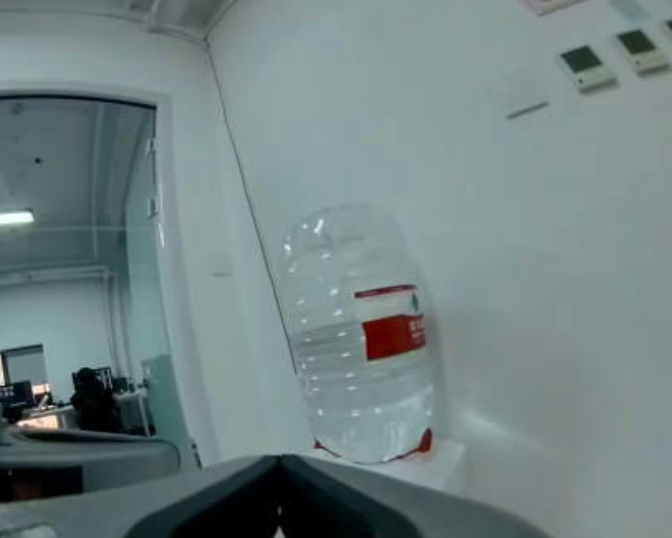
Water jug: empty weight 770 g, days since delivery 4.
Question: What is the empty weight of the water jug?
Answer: The water jug's empty weight is 770 g.

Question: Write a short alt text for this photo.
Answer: A robot gripper's view of a big upturned water jug near a white wall and an office doorway.

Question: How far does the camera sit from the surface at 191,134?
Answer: About 105.0 cm from the camera.

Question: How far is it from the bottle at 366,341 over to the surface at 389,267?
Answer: Roughly 12.7 cm in a straight line.

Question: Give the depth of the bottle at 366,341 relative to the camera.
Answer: 35.7 cm, roughly.

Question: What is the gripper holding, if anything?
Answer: Nothing that can be seen

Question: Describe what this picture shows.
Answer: A large clear plastic water jug with a red and white label stands upside down on a white base by a white wall, with an open doorway to an office on the left and a gripper at the bottom edge.

